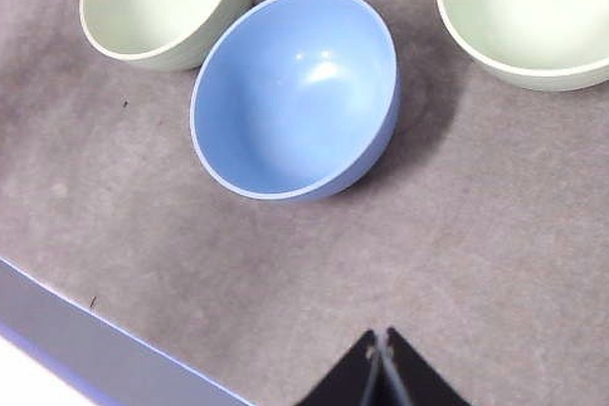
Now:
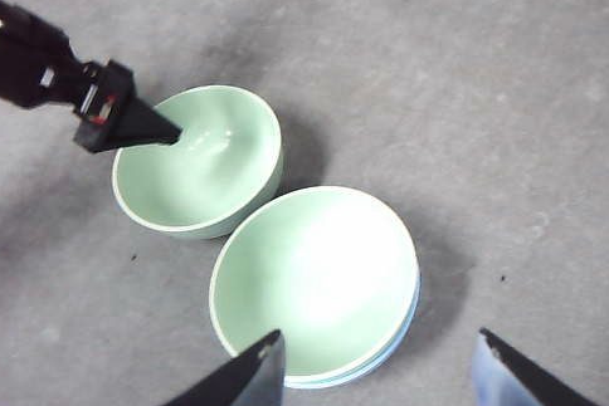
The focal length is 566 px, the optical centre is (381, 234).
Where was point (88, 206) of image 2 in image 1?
[79, 61]
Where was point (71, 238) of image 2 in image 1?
[66, 94]
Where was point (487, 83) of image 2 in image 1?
out of view
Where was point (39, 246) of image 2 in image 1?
[40, 107]
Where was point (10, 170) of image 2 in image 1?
[7, 38]
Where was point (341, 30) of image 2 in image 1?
out of view
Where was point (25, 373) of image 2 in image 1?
[42, 228]
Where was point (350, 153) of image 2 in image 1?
out of view
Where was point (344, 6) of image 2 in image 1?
out of view
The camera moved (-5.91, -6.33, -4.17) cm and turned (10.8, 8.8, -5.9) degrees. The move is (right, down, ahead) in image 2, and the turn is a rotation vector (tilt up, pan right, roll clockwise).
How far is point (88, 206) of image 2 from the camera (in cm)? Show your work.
Same point in image 1: (79, 61)
Lens distortion: small
Without the rotation = (79, 61) rotated by (-10.8, -8.8, 5.9) degrees = (-10, 126)
Shift in x = -10 − 88 = -98 px
Pixels from centre = -10 − 381 = -391 px
Depth = (focal length × move right − pixels from centre × move ahead) ÷ shift = (566 × (-5.91) − (-391) × (-4.17)) ÷ (-98) = (-3345.06 − 1630.47) ÷ (-98) = -4975.53 ÷ (-98) = 50.8 cm
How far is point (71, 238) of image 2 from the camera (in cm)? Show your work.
Same point in image 1: (66, 94)
Lens distortion: small
Without the rotation = (66, 94) rotated by (-10.8, -8.8, 5.9) degrees = (-33, 157)
Shift in x = -33 − 71 = -104 px
Pixels from centre = -33 − 381 = -414 px
Depth = (focal length × move right − pixels from centre × move ahead) ÷ shift = (566 × (-5.91) − (-414) × (-4.17)) ÷ (-104) = (-3345.06 − 1726.38) ÷ (-104) = -5071.44 ÷ (-104) = 48.8 cm
